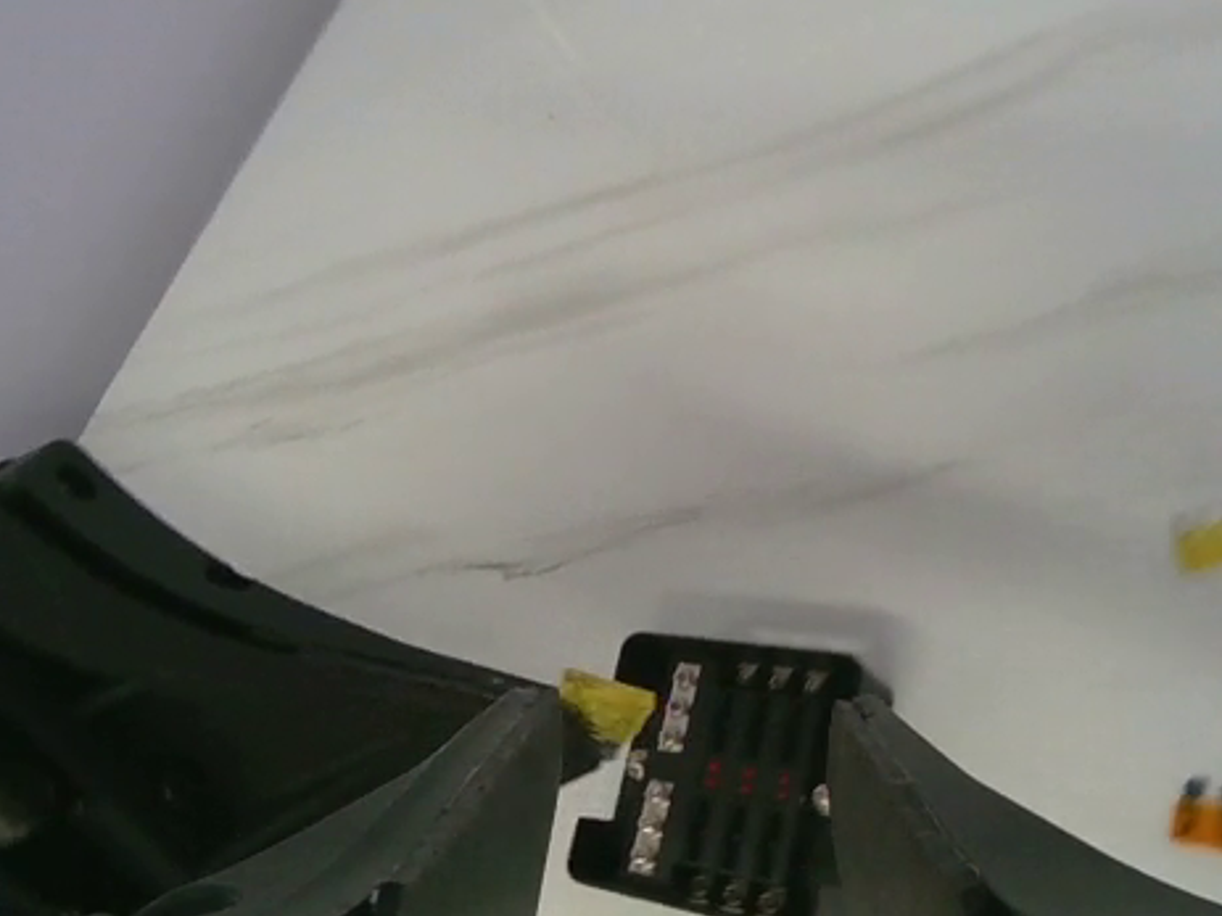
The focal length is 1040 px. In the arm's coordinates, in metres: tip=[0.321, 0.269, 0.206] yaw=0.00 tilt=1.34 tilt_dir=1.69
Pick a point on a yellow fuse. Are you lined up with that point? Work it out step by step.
Yellow fuse: at (1212, 537)
Going straight down, the gripper lands at: (985, 894)
Error right in the picture ≈ 0.079 m
Error up in the picture ≈ 0.098 m
Picture right, in the arm's axes = (cos(yaw), sin(yaw)) = (cos(0.00), sin(0.00)) = (1.000, 0.000)
Picture up, in the arm's axes = (-sin(yaw), cos(yaw)) = (0.000, 1.000)
Move = error right × picture right + error up × picture up = 0.079 × (1.000, 0.000) + 0.098 × (0.000, 1.000) = (0.079, 0.098) m
New position = tip + move = (0.321, 0.269) + (0.079, 0.098) = (0.400, 0.367) m
Distance to move = √(0.079² + 0.098²) = 0.126 m
Lined up (within 0.02 m)? 0.126 ≥ 0.02, so no
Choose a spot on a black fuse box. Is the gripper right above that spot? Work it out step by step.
Black fuse box: at (719, 827)
Going straight down, the gripper lands at: (985, 894)
Error right in the picture ≈ -0.075 m
Error up in the picture ≈ 0.021 m
Picture right, in the arm's axes = (cos(yaw), sin(yaw)) = (cos(0.00), sin(0.00)) = (1.000, 0.000)
Picture up, in the arm's axes = (-sin(yaw), cos(yaw)) = (0.000, 1.000)
Move = error right × picture right + error up × picture up = -0.075 × (1.000, 0.000) + 0.021 × (0.000, 1.000) = (-0.075, 0.021) m
New position = tip + move = (0.321, 0.269) + (-0.075, 0.021) = (0.246, 0.290) m
Distance to move = √((-0.075)² + 0.021²) = 0.078 m
Lined up (within 0.02 m)? 0.078 ≥ 0.02, so no
